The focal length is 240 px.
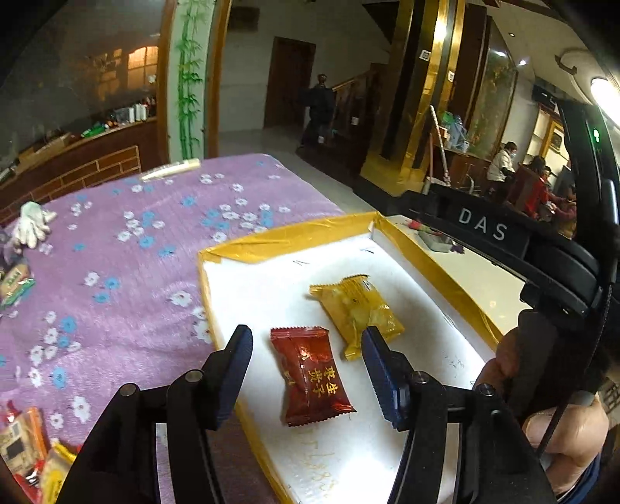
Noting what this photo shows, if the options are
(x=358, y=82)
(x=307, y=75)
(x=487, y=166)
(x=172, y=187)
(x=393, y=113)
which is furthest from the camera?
(x=307, y=75)

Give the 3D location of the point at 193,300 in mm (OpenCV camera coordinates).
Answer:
(-116, 34, 224)

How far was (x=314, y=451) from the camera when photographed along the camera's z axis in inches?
5.28

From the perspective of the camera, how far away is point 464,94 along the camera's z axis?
5.460ft

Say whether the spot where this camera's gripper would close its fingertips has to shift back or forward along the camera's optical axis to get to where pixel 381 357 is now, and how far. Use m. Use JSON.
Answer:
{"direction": "back", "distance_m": 0.043}

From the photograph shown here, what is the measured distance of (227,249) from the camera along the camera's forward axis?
9.08 inches

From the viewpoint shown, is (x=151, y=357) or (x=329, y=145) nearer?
(x=151, y=357)

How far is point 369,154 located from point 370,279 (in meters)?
2.048

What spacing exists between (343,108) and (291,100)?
1.879 m

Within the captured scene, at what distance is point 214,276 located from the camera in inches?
9.11

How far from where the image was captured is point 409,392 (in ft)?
0.227

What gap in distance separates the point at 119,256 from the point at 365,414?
0.340 meters

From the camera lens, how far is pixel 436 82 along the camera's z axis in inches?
48.58

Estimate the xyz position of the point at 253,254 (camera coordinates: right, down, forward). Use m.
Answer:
(-0.056, -0.014, 0.251)

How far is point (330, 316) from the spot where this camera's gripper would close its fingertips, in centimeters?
9.9

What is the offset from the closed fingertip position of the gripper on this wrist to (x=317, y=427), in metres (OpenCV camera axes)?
(0.009, 0.084, 0.018)

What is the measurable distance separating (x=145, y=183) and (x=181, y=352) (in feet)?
1.274

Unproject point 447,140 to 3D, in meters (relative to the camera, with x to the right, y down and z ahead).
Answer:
(1.290, -1.165, 1.670)

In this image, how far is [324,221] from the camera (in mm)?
278

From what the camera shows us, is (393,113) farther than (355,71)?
No

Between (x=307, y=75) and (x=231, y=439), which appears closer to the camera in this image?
(x=231, y=439)

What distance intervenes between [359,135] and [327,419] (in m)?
3.186

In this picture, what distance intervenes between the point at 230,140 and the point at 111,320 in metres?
3.949

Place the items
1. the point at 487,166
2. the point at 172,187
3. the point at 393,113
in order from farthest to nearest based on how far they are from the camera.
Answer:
the point at 487,166 > the point at 393,113 > the point at 172,187

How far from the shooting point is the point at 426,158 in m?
1.760

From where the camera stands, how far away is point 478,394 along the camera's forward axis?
0.060 meters

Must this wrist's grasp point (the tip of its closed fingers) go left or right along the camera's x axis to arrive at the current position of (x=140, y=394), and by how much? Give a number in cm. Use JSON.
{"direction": "left", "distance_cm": 5.9}
